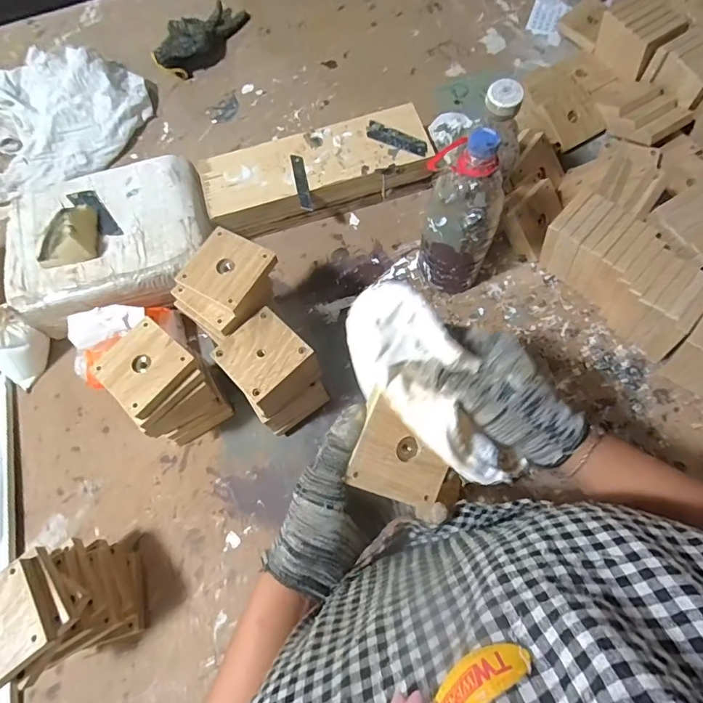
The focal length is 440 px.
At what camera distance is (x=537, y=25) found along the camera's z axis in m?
0.825

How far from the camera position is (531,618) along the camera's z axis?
17.5 cm

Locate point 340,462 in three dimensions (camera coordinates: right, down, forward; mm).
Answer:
(-8, 82, 327)

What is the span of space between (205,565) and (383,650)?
0.376 m

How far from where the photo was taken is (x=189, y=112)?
2.593 ft

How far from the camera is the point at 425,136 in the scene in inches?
25.96

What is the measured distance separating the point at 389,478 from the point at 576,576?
165 mm

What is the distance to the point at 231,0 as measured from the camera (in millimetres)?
868

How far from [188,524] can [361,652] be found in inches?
15.33

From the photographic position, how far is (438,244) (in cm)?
56.2

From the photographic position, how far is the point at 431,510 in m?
0.356

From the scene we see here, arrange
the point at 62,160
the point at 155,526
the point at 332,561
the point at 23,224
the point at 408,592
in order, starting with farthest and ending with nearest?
the point at 62,160 → the point at 23,224 → the point at 155,526 → the point at 332,561 → the point at 408,592

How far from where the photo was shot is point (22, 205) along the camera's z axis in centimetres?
62.1

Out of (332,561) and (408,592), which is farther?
(332,561)

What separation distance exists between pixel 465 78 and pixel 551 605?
2.819 feet

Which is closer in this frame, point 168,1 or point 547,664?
point 547,664

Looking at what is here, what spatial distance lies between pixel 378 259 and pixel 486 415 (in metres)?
0.393

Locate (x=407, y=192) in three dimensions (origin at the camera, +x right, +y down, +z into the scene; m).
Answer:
(0.089, -0.253, 0.704)

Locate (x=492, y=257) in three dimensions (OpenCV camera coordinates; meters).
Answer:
(0.211, -0.141, 0.662)

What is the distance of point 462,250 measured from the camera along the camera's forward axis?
541mm

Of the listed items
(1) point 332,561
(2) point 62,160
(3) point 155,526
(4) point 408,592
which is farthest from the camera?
(2) point 62,160

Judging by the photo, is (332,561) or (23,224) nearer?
(332,561)

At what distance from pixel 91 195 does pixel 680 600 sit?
28.90 inches
